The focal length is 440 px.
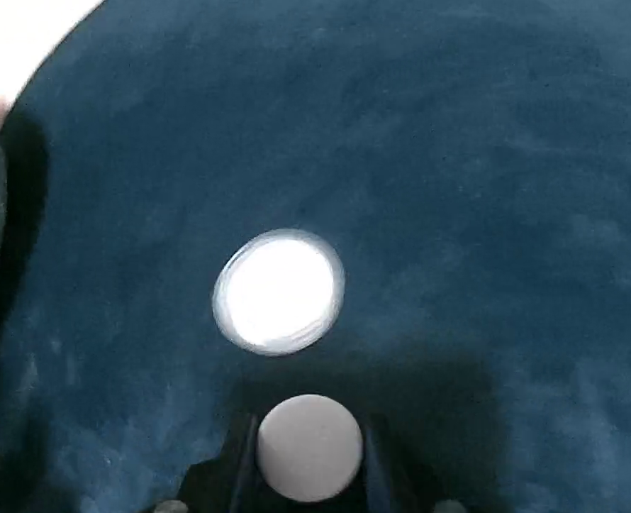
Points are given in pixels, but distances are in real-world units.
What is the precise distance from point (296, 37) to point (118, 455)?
8.24 inches

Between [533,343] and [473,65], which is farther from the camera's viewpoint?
[473,65]

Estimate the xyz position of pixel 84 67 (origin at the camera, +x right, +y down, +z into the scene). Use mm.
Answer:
(-131, -117, 214)

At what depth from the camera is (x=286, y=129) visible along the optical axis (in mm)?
177

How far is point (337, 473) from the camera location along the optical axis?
0.102 meters

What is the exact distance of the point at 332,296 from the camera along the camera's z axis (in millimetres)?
141

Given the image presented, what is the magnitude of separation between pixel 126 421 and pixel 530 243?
0.514 ft

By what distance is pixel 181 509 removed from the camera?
0.070 metres

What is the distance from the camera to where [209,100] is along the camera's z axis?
0.189m

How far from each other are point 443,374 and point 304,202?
77 millimetres

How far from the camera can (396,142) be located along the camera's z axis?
17.4cm

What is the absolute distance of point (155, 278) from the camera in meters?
0.147

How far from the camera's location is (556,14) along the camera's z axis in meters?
0.251

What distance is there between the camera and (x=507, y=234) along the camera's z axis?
0.153 metres

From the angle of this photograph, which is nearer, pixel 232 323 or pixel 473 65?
pixel 232 323

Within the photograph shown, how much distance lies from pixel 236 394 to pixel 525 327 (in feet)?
0.321

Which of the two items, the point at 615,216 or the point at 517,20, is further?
the point at 517,20

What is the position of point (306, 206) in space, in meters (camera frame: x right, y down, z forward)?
(-0.003, -0.018, 0.158)

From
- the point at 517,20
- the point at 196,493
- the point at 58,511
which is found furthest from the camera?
the point at 517,20

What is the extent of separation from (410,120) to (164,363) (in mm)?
138

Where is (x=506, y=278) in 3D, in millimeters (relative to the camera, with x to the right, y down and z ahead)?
(67, 6, 144)

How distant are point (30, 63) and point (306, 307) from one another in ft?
0.829

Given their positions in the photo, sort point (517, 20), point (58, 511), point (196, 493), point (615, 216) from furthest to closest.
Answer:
point (517, 20), point (615, 216), point (58, 511), point (196, 493)
